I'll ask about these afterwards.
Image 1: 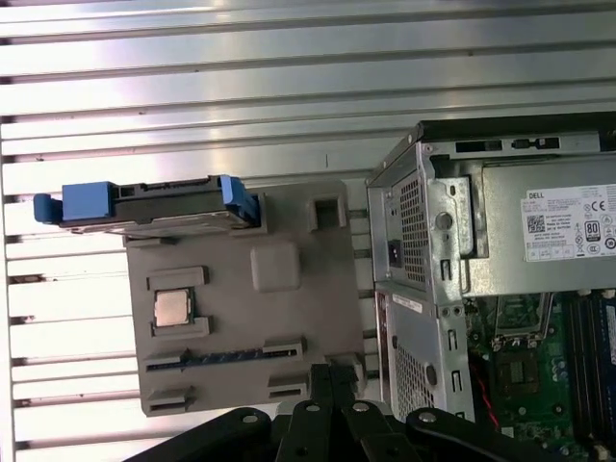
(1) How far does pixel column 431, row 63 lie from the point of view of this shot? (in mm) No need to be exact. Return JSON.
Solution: {"answer_mm": 390}
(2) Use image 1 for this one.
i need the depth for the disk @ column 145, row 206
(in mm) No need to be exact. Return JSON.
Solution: {"answer_mm": 222}
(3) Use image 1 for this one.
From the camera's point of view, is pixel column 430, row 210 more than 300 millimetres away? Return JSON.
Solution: {"answer": false}
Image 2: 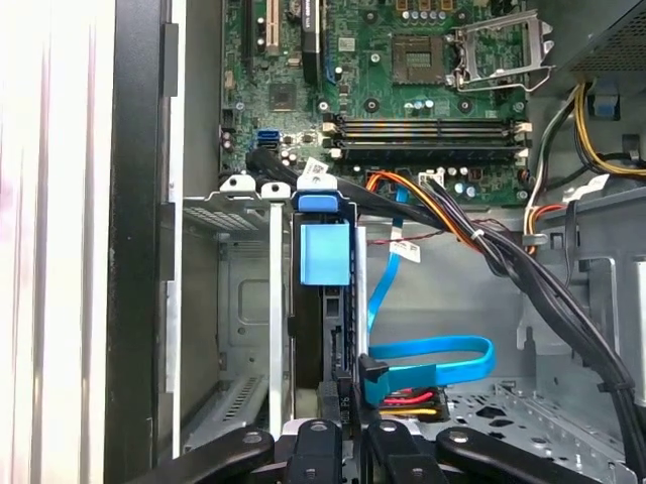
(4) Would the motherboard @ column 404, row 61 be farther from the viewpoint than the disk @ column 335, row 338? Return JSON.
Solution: {"answer": true}
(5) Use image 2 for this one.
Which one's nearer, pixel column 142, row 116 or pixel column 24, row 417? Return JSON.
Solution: {"answer": "pixel column 142, row 116"}
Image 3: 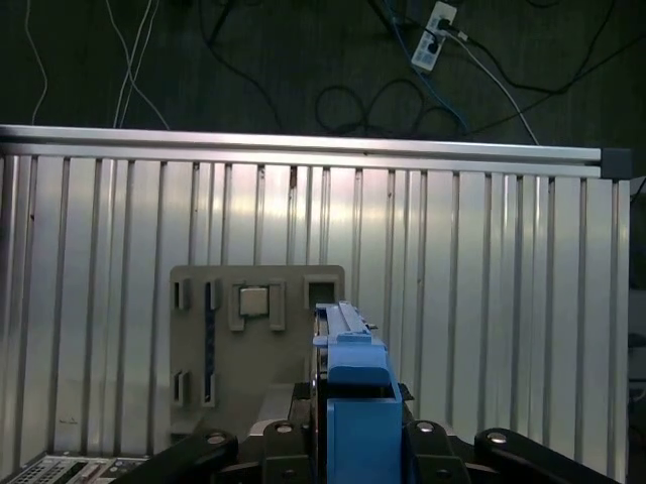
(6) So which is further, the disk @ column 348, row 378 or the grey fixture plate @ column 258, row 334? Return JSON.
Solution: {"answer": "grey fixture plate"}
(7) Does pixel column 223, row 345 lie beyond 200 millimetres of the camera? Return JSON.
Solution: {"answer": true}
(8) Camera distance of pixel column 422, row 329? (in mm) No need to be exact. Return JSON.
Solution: {"answer_mm": 486}
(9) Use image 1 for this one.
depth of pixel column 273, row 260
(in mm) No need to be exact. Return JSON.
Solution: {"answer_mm": 232}
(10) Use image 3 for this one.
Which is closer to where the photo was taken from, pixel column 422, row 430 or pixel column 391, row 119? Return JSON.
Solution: {"answer": "pixel column 422, row 430"}
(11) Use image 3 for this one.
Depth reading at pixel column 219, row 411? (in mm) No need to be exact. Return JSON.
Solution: {"answer_mm": 471}
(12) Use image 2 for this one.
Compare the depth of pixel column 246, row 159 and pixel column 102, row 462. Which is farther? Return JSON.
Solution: {"answer": "pixel column 246, row 159"}
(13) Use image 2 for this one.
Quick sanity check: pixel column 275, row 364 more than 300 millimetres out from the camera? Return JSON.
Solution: {"answer": false}
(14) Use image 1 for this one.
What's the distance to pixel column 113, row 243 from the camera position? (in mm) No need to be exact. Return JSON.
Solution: {"answer_mm": 374}
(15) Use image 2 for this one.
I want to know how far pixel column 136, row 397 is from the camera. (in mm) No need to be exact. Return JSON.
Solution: {"answer_mm": 152}
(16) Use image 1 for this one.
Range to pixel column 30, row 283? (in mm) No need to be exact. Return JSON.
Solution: {"answer_mm": 371}
